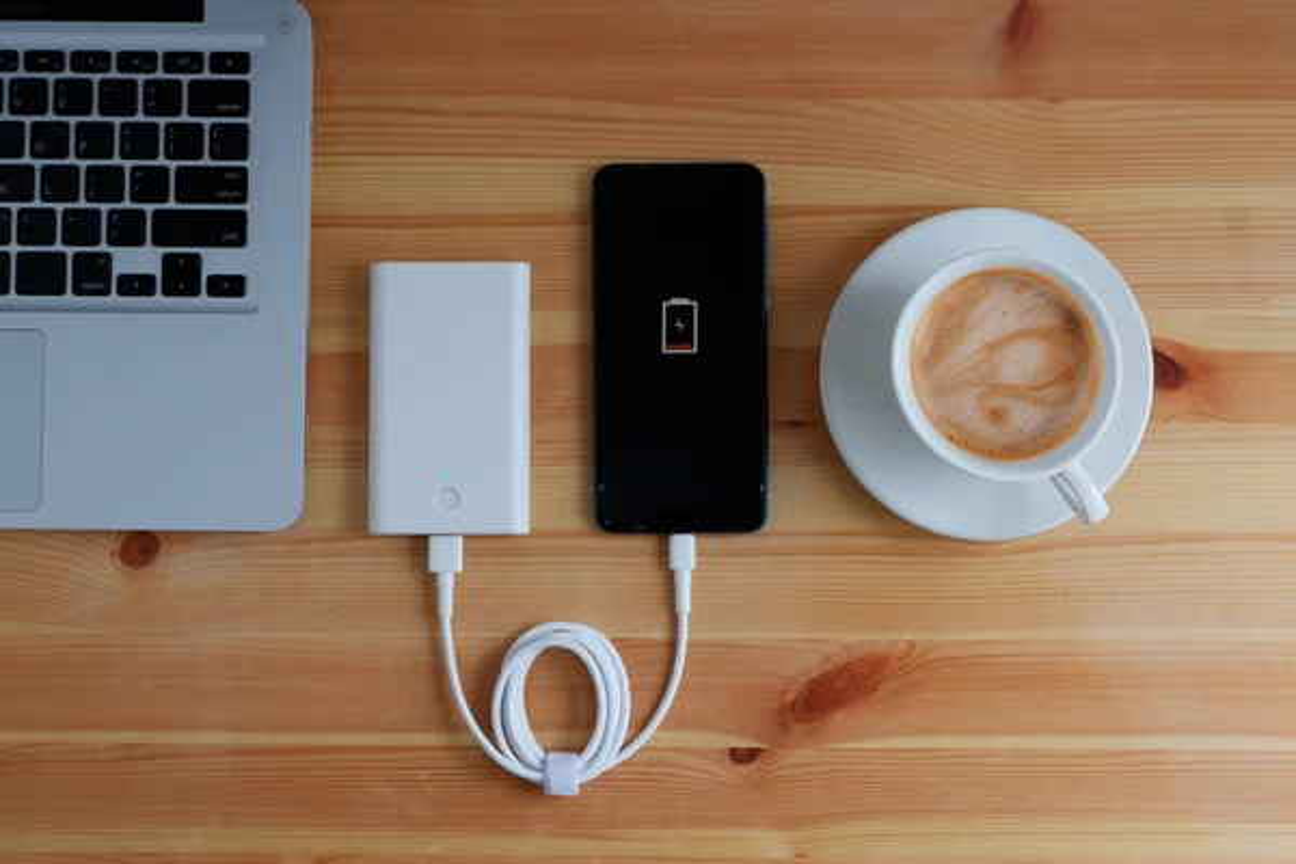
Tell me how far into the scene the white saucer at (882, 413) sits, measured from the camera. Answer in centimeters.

About 76.7 centimeters.

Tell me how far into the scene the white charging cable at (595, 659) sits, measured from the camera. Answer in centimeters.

About 77.8 centimeters.

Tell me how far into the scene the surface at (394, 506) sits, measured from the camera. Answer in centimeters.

About 78.1 centimeters.

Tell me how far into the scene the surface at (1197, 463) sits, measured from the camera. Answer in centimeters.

About 79.3 centimeters.

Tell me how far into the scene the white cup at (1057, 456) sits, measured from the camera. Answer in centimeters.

About 72.7 centimeters.

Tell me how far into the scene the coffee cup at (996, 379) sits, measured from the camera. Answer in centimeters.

About 74.7 centimeters.

